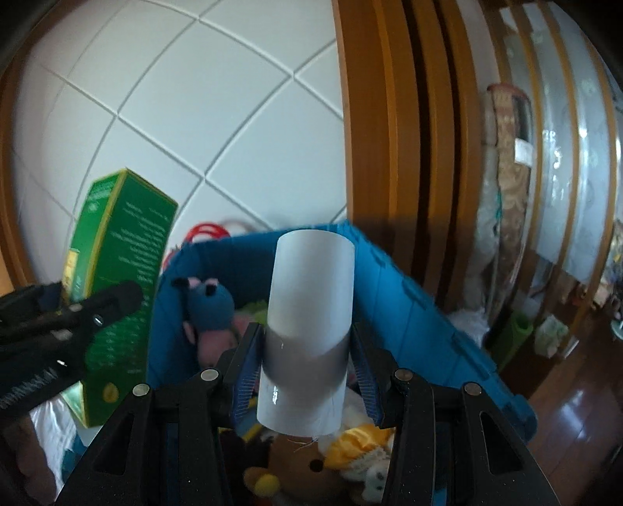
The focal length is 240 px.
Input: Quick check: how far is the blue plush mouse at pixel x=210, y=303 from the white cylinder at pixel x=311, y=311? In inches, please. Round it.
Output: Around 15 inches
Input: I need the actual distance from the open blue bin at pixel x=409, y=311 to the brown bear at pixel x=296, y=459, not the on-screen one. In inches, please. Round it.
Output: Around 10 inches
Input: Which of the brown bear at pixel x=296, y=459 or the open blue bin at pixel x=409, y=311 is the shorter distance from the camera?
Output: The brown bear
